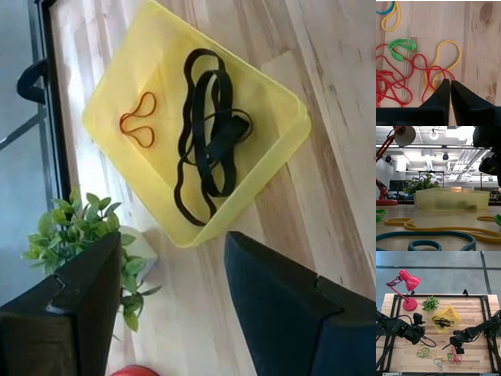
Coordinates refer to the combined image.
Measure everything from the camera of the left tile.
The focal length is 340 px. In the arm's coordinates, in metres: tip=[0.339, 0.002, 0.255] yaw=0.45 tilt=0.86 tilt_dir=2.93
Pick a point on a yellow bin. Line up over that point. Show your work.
Yellow bin: pixel (125, 68)
Spot straight below the gripper: (361, 241)
Offset right in the picture ≈ -0.253 m
Offset up in the picture ≈ 0.234 m
Picture right, in the arm's axes = (cos(yaw), sin(yaw)) = (cos(0.45), sin(0.45)) = (0.900, 0.435)
Picture up, in the arm's axes = (-sin(yaw), cos(yaw)) = (-0.435, 0.900)
Move = offset right × picture right + offset up × picture up = -0.253 × (0.900, 0.435) + 0.234 × (-0.435, 0.900) = (-0.329, 0.101) m
Target = tip + move = (0.339, 0.002) + (-0.329, 0.101) = (0.010, 0.103) m
Distance to move = √((-0.329)² + 0.101²) = 0.344 m
Already lined up (within 0.02 m)? 0.344 ≥ 0.02, so no
